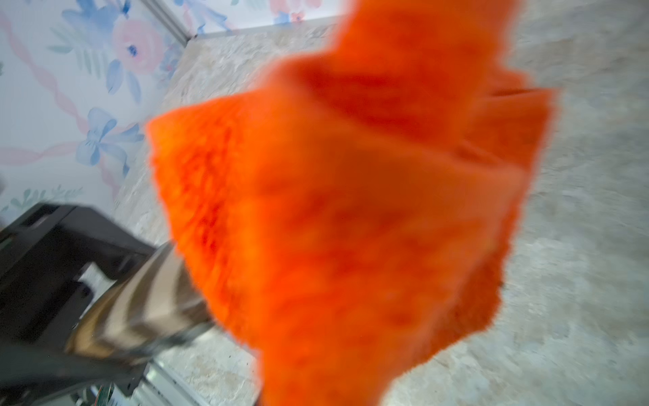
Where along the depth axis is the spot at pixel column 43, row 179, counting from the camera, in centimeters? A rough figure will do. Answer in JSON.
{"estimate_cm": 54}
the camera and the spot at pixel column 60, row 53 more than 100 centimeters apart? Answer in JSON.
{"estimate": false}
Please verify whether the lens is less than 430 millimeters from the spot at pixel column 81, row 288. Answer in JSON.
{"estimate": true}
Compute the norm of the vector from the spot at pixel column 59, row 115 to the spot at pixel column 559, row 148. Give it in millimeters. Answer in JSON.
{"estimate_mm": 970}
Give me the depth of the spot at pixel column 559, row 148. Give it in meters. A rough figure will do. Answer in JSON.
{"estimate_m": 0.29}
